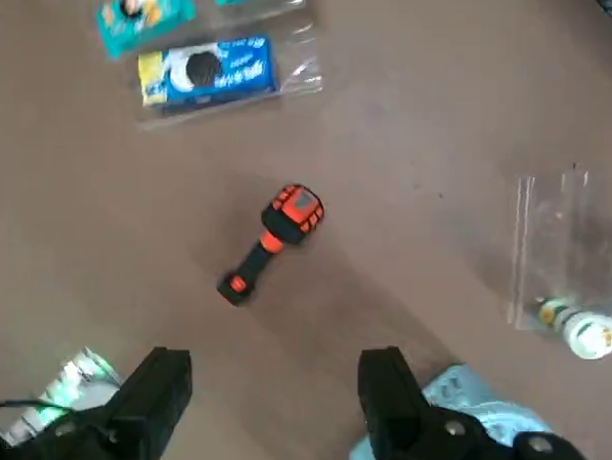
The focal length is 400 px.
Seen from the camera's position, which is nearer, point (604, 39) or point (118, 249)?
point (604, 39)

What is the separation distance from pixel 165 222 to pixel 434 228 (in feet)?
1.40

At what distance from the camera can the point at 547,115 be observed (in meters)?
0.56

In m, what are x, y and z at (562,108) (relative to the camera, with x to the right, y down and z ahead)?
(0.360, -0.171, 0.554)

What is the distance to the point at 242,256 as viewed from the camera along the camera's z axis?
63.8 centimetres

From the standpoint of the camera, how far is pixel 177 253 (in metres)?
0.65

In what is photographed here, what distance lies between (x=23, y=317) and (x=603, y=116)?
986mm

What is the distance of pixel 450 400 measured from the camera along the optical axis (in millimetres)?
614

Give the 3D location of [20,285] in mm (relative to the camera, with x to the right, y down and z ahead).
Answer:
(-504, 98, 690)

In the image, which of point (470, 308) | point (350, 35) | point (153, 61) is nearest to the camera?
point (153, 61)

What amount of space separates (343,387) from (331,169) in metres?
0.36

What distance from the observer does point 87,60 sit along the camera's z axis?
2.021ft

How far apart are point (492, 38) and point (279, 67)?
11.91 inches

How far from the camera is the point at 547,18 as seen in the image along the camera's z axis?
539mm

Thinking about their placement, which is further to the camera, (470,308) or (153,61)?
(470,308)

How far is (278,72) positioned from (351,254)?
0.30m

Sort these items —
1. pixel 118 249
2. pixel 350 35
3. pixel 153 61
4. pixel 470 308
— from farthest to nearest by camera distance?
1. pixel 118 249
2. pixel 470 308
3. pixel 350 35
4. pixel 153 61

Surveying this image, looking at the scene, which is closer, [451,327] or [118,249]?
[451,327]

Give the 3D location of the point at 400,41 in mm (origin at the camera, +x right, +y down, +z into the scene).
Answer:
(135, -269, 564)

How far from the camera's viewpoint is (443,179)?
58.7 centimetres

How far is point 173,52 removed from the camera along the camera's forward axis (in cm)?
51.6

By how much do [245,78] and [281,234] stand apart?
8.19 inches

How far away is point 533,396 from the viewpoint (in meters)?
0.62
